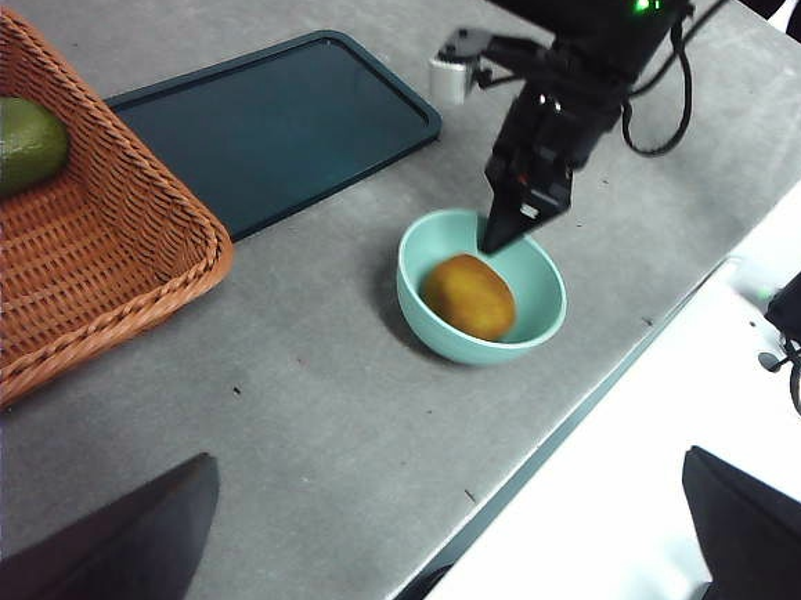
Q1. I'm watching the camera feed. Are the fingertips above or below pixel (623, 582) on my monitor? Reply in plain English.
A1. The fingertips appear above pixel (623, 582) in the image.

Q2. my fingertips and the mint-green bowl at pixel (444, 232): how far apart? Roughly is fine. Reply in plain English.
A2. Straight-line range from the fingertips to the mint-green bowl at pixel (444, 232): 0.33 meters.

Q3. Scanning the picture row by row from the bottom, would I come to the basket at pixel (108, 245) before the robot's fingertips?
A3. No.

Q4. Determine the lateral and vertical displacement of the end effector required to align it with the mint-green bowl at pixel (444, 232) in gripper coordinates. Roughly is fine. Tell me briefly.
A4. Move the gripper 0.01 meters left and 0.03 meters down.

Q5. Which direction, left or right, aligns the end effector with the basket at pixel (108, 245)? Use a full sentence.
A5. The lateral correction needed for the basket at pixel (108, 245) is to the left.

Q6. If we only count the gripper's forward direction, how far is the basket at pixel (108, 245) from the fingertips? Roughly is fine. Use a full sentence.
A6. The axial distance from the jaws to the basket at pixel (108, 245) is 0.29 meters.

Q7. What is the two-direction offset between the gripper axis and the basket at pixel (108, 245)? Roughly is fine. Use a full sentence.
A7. It's 0.22 meters left and 0.03 meters down in the gripper's frame.

